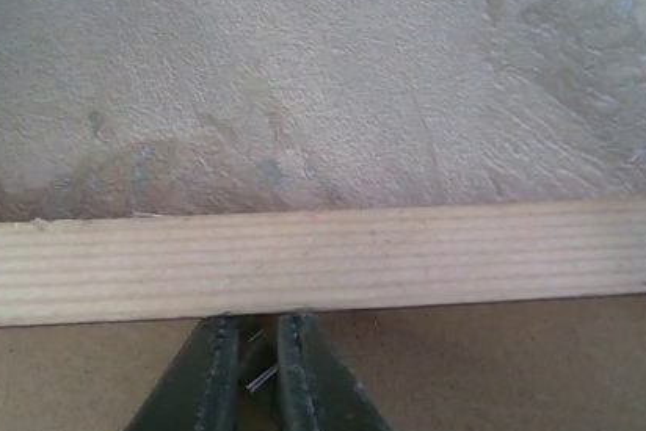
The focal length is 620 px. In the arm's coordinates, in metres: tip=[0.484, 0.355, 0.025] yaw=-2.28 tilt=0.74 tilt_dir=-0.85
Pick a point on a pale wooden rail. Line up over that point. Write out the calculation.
Pale wooden rail: pixel (381, 259)
Spot straight below the gripper: (257, 350)
Offset right in the image ≈ 0.017 m
Offset up in the image ≈ 0.014 m
Image right, in the arm's axes = (cos(yaw), sin(yaw)) = (cos(-2.28), sin(-2.28)) = (-0.651, -0.759)
Image up, in the arm's axes = (-sin(yaw), cos(yaw)) = (0.759, -0.651)
Move = offset right · image right + offset up · image up = 0.017 · (-0.651, -0.759) + 0.014 · (0.759, -0.651) = (0.000, -0.022) m
Target = tip + move = (0.484, 0.355) + (0.000, -0.022) = (0.484, 0.333) m
Distance to move = √(0.000² + (-0.022)²) = 0.022 m
Already lined up (within 0.02 m)? 0.022 ≥ 0.02, so no
